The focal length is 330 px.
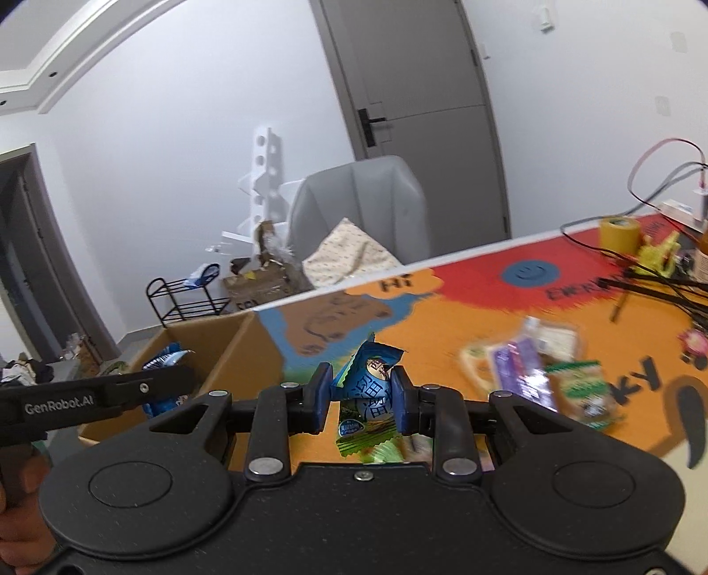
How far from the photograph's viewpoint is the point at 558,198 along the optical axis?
1.29 m

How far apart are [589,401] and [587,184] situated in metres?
1.16

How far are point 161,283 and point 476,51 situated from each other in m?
2.75

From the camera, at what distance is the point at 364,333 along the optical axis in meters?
0.46

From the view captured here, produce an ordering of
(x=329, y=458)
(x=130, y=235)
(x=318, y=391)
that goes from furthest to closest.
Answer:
(x=130, y=235) > (x=329, y=458) > (x=318, y=391)

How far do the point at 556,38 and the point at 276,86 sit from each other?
154.2 cm

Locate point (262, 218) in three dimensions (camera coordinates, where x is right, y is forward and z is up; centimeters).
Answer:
(-60.6, 188.4, 43.6)

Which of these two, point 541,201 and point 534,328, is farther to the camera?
point 541,201

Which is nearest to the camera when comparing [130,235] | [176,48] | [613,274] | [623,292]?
[623,292]

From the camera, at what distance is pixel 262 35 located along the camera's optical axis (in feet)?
4.91

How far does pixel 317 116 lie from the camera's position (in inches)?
69.37

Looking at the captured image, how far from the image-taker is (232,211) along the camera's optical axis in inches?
78.60

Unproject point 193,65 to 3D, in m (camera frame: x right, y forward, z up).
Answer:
(-1.092, 1.546, 1.452)

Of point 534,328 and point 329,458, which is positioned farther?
point 534,328

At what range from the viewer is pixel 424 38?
1.53 metres

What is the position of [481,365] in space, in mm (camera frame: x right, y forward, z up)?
(116, 307, -73)

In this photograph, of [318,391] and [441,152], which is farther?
[441,152]

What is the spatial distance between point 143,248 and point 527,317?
101.96 inches

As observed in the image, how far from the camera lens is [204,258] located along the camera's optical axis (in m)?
2.13

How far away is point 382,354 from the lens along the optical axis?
139 mm

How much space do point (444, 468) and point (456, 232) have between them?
7.111 ft

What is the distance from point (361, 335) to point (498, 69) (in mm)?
1738

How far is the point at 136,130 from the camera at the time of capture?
5.586 ft
